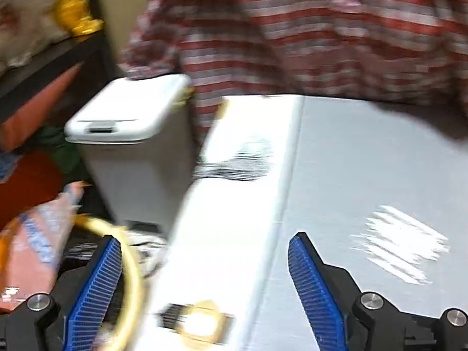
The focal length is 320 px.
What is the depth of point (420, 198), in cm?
34.7
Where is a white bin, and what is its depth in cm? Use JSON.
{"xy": [131, 134], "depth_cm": 52.0}
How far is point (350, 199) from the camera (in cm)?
36.9
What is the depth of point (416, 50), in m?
0.390
